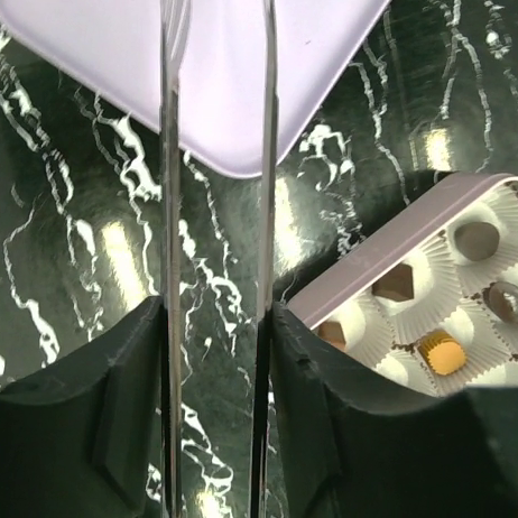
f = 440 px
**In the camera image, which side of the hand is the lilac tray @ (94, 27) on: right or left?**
left

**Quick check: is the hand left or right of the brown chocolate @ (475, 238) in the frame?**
left

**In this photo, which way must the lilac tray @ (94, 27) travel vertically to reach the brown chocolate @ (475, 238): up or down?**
down

